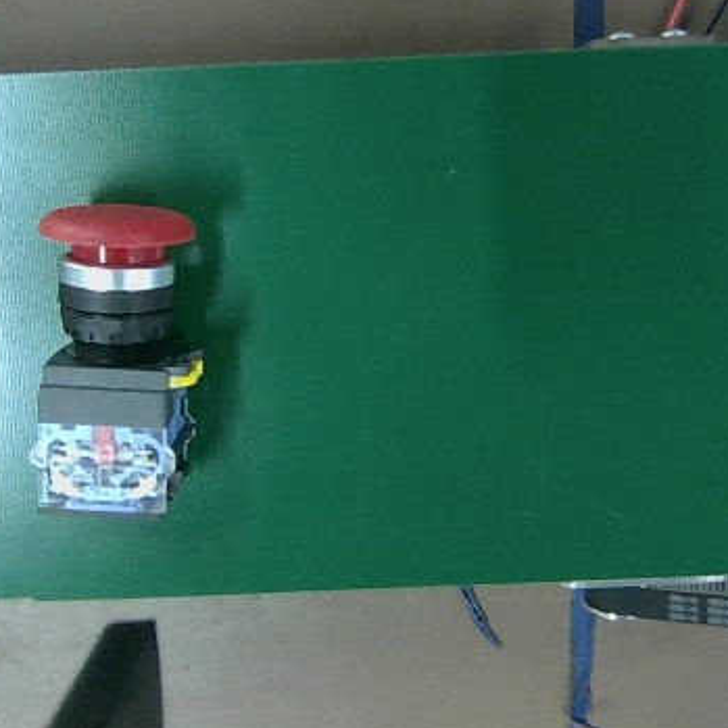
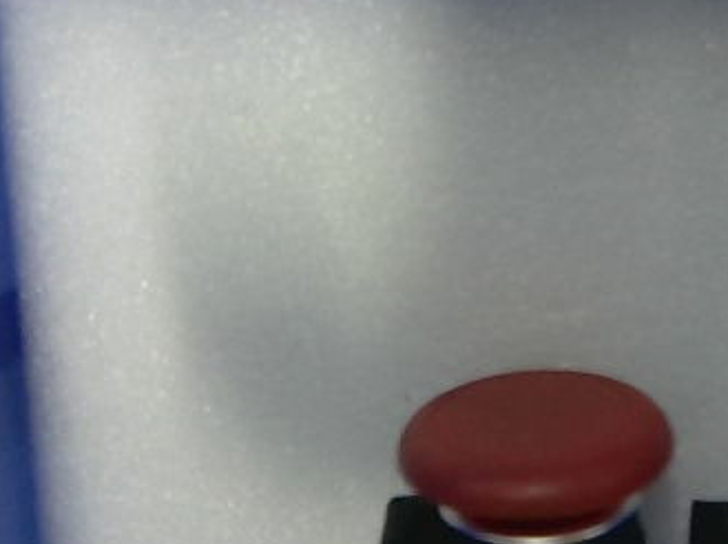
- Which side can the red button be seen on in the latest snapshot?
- Right
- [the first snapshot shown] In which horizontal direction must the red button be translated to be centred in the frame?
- Right
